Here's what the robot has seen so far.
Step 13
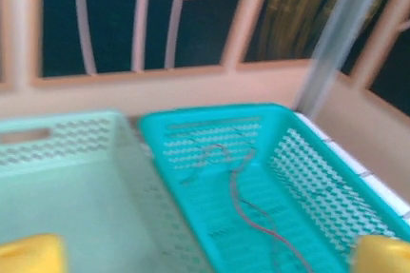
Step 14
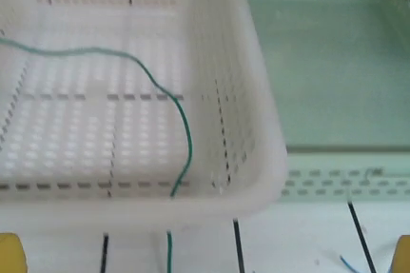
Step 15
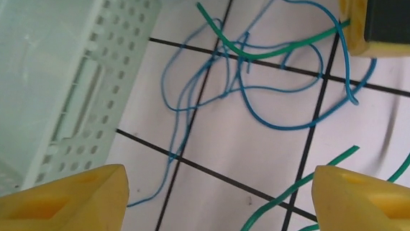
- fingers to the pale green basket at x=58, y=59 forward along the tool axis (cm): 25.2
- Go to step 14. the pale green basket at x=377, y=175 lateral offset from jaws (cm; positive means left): -12.2
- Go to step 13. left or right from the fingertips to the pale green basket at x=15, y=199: left
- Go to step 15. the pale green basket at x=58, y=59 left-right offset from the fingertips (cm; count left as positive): 19.7
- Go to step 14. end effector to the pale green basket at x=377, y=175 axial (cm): 15.3
